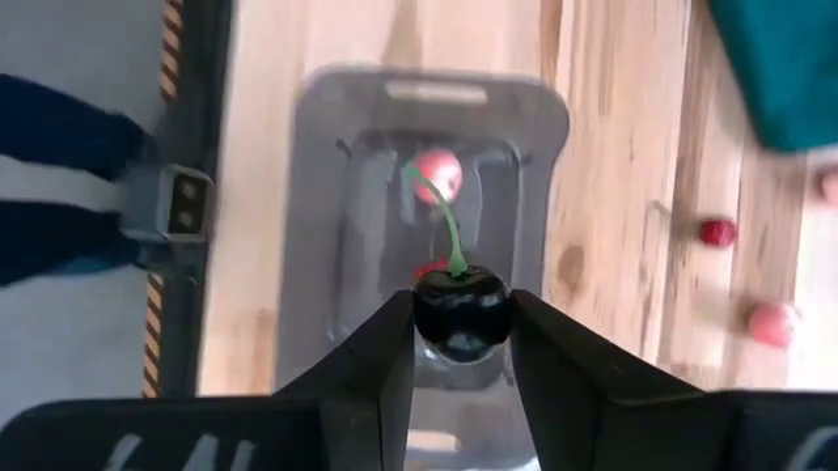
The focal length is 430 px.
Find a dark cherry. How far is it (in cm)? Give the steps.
Location: (461, 302)
Endpoints: (459, 276), (468, 361)
Size in pixels = sqrt((468 - 459)^2 + (361 - 276)^2) = 85 px
Physical size ≈ 2.0 cm
Depth = focal length * physical size / size in pixels = 430 * 2.0 / 85 = 10.1 cm
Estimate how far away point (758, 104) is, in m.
0.279
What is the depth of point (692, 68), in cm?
29.1
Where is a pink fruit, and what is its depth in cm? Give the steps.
Location: (775, 318)
Endpoints: (767, 343), (779, 305)
Size in pixels = sqrt((779 - 767)^2 + (343 - 305)^2) = 40 px
Physical size ≈ 2.6 cm
Depth = focal length * physical size / size in pixels = 430 * 2.6 / 40 = 27.9 cm
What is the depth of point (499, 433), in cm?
27.0
